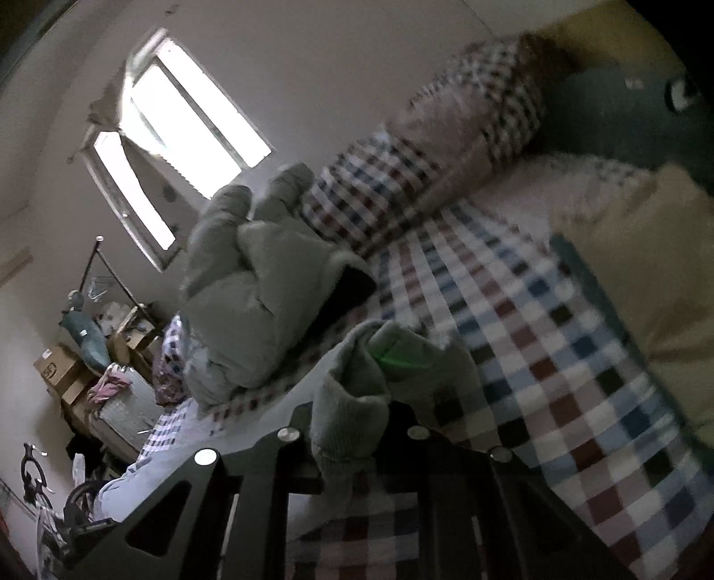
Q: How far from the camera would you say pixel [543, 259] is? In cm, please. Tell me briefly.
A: Pixel [543, 259] sits 28.2 cm from the camera.
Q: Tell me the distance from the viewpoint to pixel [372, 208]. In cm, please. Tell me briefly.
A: In camera coordinates, pixel [372, 208] has a depth of 60.0 cm.
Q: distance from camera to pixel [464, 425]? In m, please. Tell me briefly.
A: Pixel [464, 425] appears at a camera distance of 0.212 m.
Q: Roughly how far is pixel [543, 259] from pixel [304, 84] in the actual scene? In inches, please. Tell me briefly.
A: The real-world distance between pixel [543, 259] and pixel [304, 84] is approximately 43.5 in.
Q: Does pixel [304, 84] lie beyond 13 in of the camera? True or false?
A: true
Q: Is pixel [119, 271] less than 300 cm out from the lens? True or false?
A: true
